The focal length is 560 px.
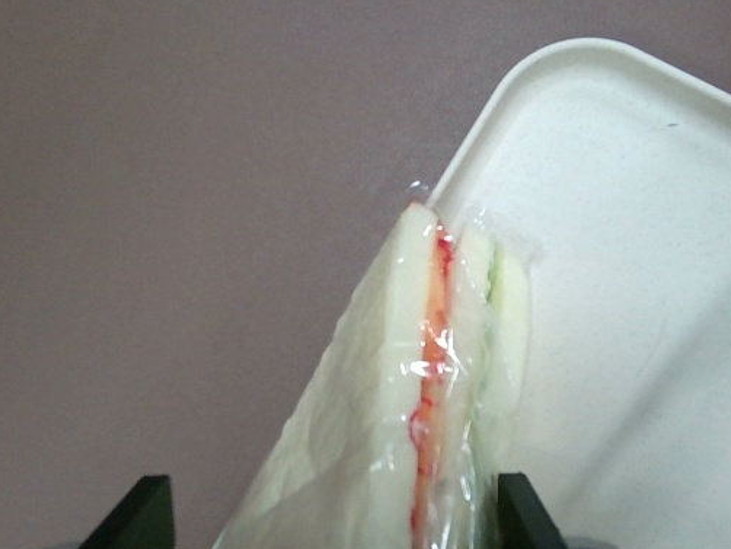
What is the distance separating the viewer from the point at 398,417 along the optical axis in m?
0.138

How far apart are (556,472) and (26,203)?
239mm

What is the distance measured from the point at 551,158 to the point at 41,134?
0.211 metres

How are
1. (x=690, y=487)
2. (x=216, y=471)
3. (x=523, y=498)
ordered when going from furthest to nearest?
(x=216, y=471), (x=690, y=487), (x=523, y=498)

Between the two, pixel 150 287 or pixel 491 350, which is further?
pixel 150 287

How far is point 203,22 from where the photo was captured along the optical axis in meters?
0.235

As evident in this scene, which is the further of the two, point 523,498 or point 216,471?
point 216,471

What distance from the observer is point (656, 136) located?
0.640ft

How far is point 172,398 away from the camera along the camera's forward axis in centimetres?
22.2

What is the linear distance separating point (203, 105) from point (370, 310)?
12.4 centimetres

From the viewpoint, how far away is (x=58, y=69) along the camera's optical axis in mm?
245

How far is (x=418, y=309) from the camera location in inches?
6.05

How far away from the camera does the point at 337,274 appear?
0.214 meters

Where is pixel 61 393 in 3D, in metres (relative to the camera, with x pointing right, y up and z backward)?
(-0.125, -0.049, -0.231)

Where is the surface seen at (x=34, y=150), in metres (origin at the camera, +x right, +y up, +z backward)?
(-0.143, 0.053, -0.244)

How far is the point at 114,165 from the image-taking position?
0.774 feet

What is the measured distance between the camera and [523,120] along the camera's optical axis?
8.01 inches

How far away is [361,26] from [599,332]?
147 millimetres

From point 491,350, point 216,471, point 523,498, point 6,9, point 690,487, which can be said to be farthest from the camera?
point 6,9

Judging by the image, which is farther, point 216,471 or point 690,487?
point 216,471

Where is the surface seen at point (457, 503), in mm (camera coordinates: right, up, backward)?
(22, -55, -133)

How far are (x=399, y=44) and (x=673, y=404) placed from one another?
0.165m

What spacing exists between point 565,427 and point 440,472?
0.252ft
